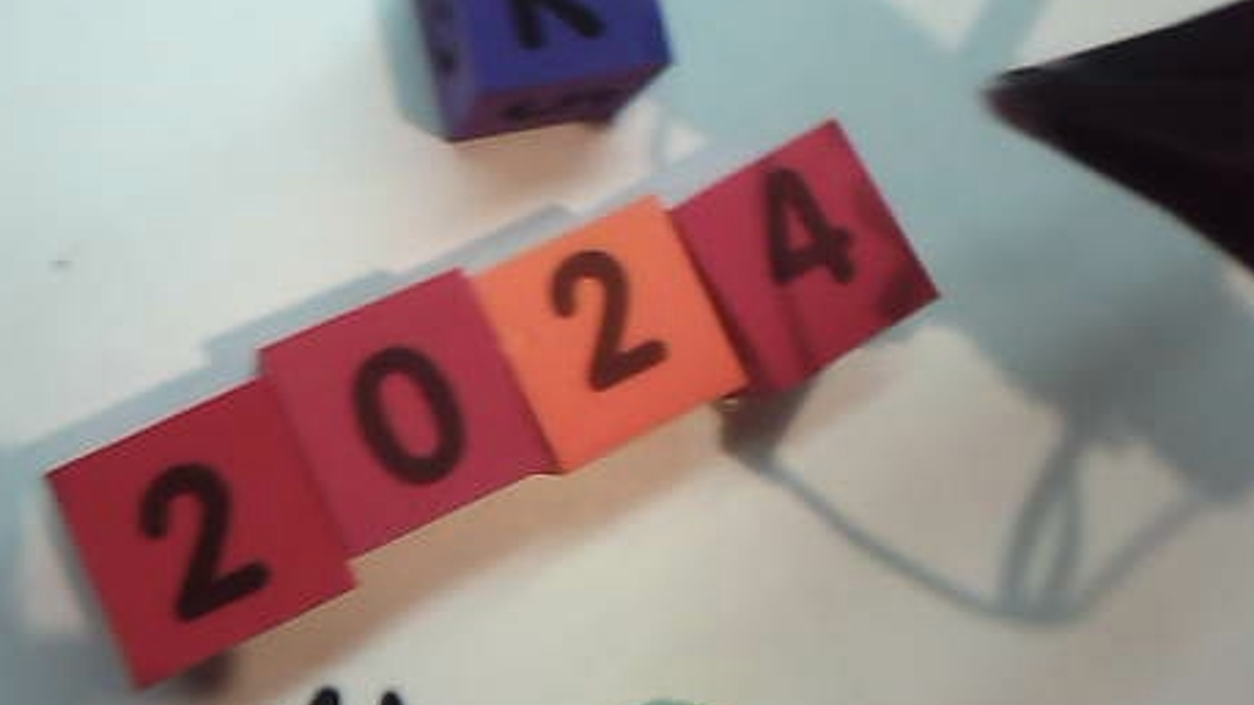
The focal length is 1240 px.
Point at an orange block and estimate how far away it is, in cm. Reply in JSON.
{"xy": [607, 327], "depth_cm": 28.9}
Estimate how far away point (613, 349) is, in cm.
28.9
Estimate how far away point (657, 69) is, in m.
0.307
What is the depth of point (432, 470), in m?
0.277
